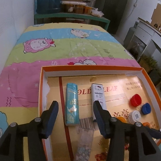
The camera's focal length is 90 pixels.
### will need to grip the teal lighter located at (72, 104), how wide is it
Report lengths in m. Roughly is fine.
Probably around 0.02 metres.

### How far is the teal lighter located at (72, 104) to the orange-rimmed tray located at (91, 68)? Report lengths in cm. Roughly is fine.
Around 9 centimetres, point to point.

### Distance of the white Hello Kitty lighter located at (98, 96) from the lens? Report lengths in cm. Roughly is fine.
16 centimetres from the camera.

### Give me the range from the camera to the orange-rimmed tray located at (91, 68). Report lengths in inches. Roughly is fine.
7 inches or so.

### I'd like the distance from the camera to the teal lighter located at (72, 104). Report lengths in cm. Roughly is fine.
Maybe 14 centimetres.

